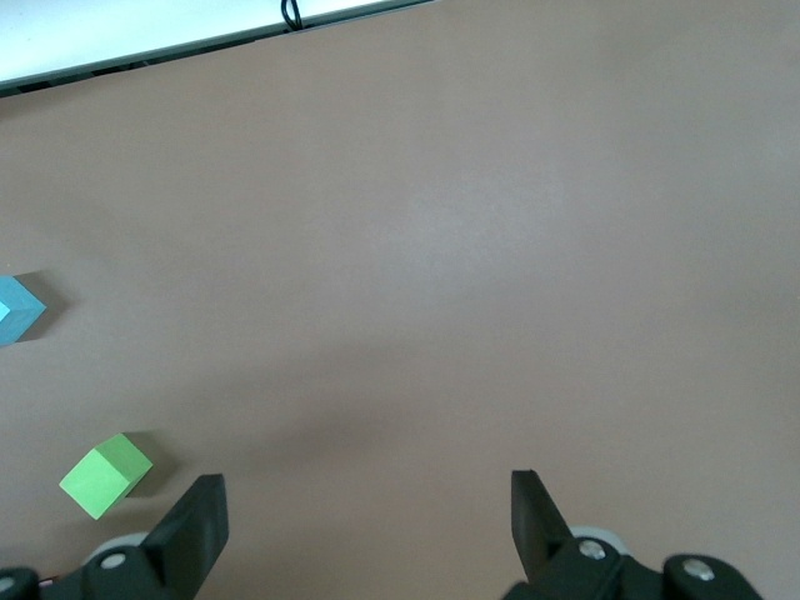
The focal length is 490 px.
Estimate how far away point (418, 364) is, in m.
0.619
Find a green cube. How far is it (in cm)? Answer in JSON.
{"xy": [115, 465], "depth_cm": 56.1}
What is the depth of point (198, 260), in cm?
61.1
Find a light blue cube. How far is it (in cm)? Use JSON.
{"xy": [20, 309], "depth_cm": 56.5}
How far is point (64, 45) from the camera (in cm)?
59.4
